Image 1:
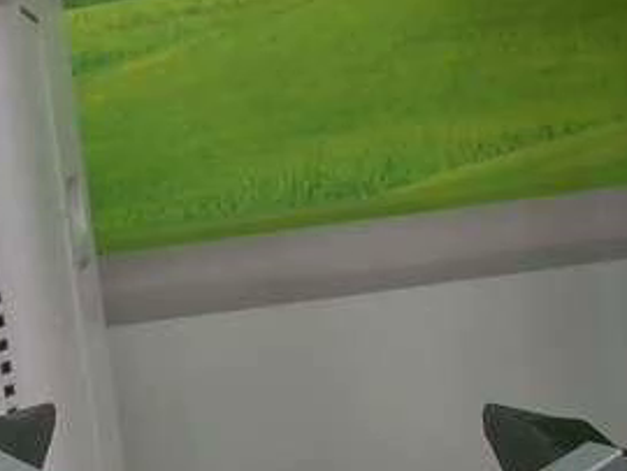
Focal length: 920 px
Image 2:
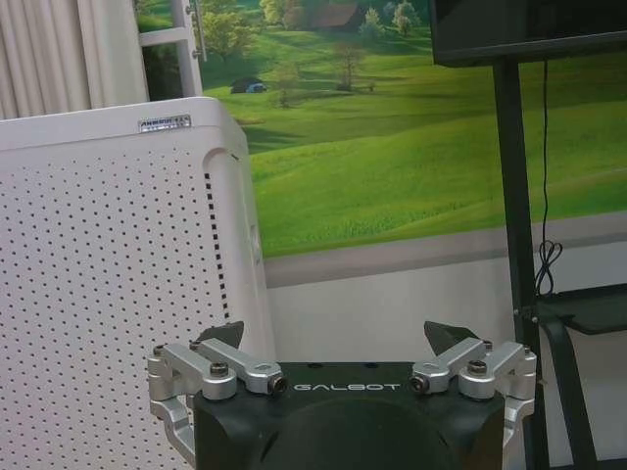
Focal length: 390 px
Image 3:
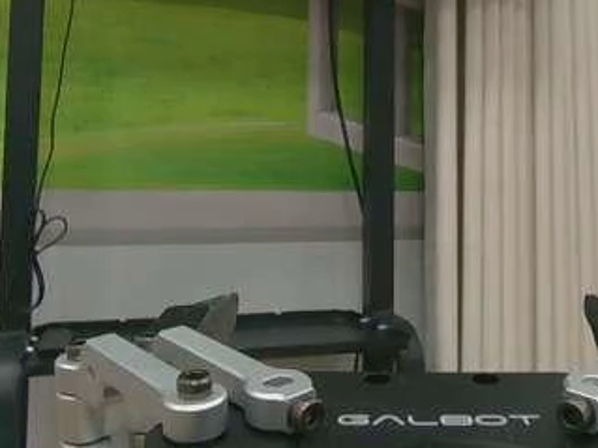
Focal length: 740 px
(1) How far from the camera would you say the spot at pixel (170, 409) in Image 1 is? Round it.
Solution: 106 cm
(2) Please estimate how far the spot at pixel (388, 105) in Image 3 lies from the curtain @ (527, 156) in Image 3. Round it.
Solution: 25 cm
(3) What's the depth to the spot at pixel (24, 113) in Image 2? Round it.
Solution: 86 cm
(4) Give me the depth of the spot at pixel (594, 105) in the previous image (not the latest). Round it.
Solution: 102 cm
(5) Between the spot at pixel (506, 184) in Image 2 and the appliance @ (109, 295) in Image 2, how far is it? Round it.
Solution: 86 cm
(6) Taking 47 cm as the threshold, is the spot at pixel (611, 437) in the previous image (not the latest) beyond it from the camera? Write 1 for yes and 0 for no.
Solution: 1
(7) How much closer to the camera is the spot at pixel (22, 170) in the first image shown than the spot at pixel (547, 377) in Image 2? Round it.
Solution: 55 cm
